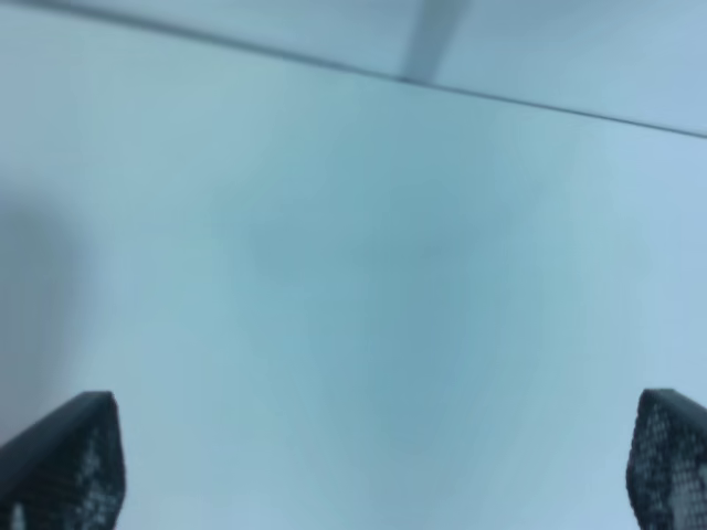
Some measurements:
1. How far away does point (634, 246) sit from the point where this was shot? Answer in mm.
335
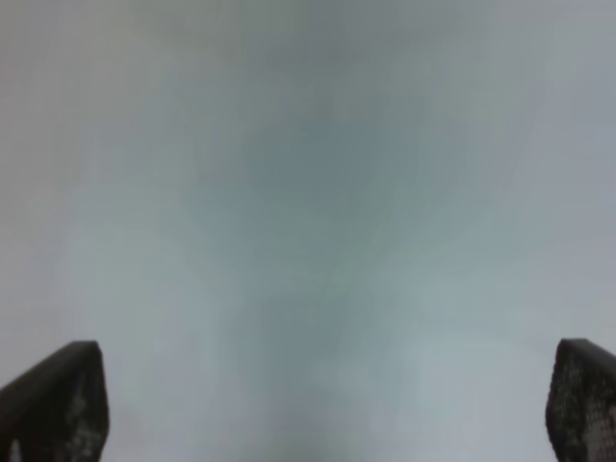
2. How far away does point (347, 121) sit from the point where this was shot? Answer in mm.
310
